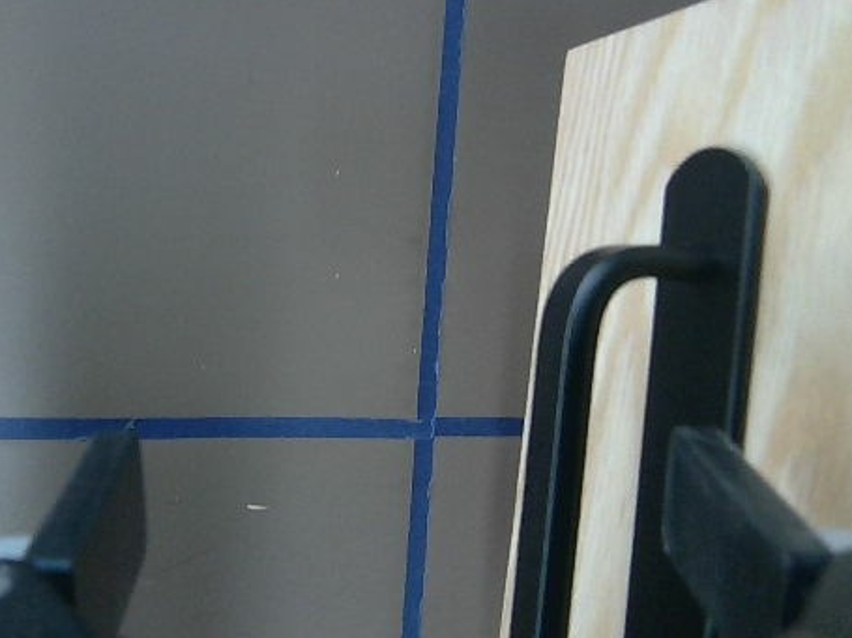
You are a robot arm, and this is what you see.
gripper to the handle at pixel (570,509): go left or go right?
Right, that's it.
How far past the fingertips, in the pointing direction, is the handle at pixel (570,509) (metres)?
I'd say 0.017m.
